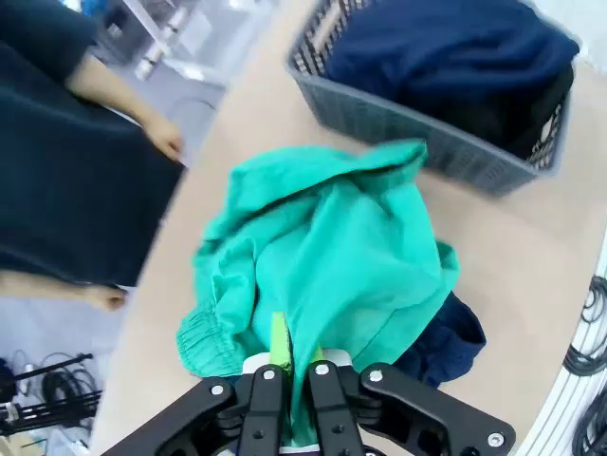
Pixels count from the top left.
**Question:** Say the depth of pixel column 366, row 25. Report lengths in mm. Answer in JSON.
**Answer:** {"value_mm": 298}

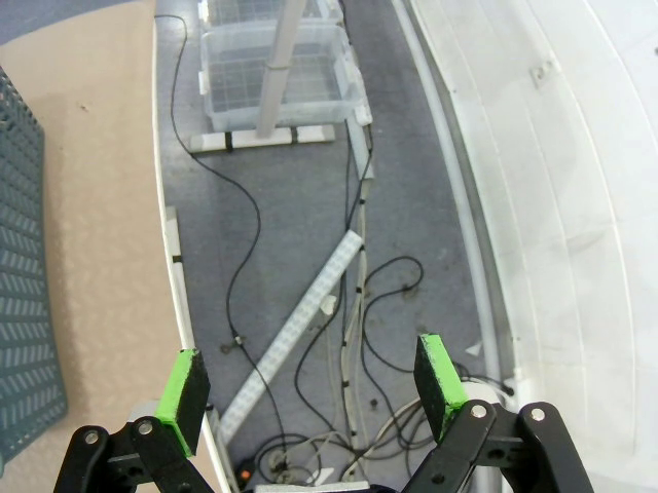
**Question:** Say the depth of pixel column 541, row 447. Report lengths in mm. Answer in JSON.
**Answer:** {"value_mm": 72}

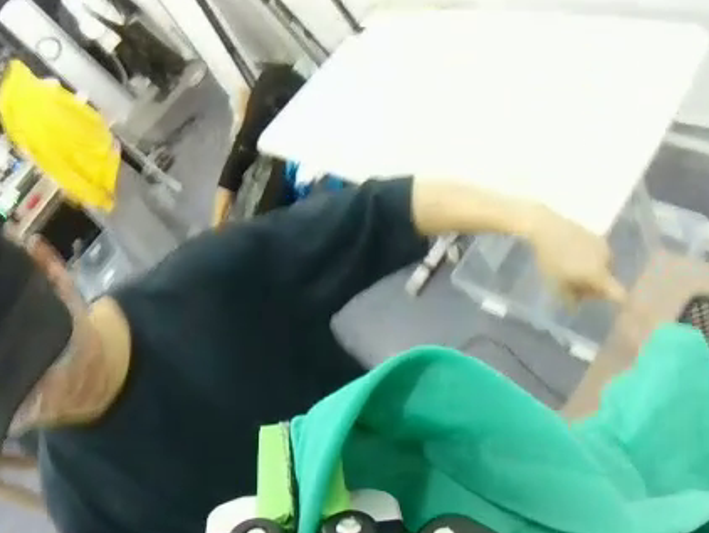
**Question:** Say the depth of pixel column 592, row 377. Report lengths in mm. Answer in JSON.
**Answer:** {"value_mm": 810}

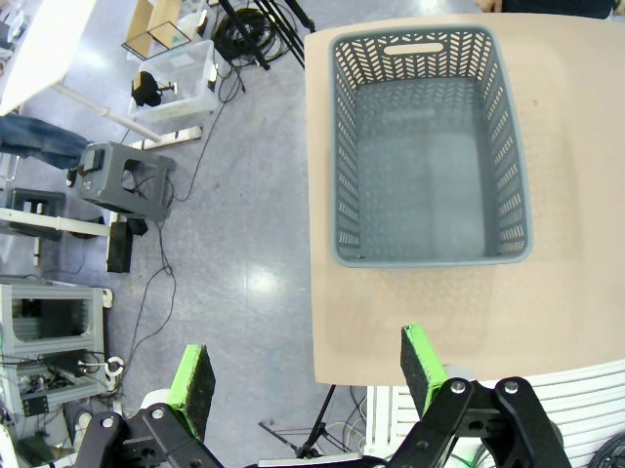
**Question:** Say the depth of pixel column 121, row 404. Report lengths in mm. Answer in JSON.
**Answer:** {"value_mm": 1718}

